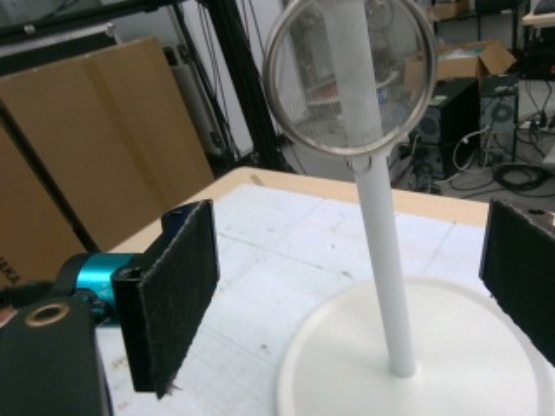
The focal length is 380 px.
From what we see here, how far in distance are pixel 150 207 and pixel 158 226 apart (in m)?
1.625

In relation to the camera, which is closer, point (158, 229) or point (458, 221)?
point (458, 221)

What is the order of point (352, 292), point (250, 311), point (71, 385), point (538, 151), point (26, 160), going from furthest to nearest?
point (26, 160), point (538, 151), point (250, 311), point (352, 292), point (71, 385)

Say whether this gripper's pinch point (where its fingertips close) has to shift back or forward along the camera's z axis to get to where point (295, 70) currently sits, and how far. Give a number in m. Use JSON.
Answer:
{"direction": "forward", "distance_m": 0.042}

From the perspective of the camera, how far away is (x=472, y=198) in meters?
1.532

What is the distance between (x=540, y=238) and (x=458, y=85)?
74.27 inches

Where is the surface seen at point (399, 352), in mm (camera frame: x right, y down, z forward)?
(90, 107, 270)

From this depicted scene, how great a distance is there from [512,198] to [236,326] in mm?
1449

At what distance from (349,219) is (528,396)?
11.82 inches

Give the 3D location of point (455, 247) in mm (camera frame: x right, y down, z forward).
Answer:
(196, 43, 400)

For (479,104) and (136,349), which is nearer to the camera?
(136,349)

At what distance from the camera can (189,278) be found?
87 millimetres

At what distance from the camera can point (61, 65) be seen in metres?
1.850

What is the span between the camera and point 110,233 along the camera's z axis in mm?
2100

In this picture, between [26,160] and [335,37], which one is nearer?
[335,37]

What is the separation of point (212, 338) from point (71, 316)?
35.6cm

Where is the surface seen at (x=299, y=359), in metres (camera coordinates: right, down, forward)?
(0.019, 0.132, 0.326)

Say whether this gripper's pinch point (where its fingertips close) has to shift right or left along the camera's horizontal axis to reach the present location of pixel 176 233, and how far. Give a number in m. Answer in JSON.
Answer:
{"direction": "left", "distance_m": 0.040}

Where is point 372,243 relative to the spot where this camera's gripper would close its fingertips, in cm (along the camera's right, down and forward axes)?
(3.8, 1.5, 10.9)

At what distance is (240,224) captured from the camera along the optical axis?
584 mm

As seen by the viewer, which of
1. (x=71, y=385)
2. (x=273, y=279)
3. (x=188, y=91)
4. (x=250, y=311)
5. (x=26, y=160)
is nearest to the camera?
(x=71, y=385)

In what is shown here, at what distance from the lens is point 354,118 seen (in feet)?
0.521

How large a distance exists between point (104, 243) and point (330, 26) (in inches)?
85.66

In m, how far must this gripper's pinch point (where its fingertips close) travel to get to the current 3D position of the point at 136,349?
0.063

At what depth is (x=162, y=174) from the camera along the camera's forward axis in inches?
88.34

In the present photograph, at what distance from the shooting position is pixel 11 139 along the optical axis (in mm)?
1786

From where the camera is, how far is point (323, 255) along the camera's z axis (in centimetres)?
45.7
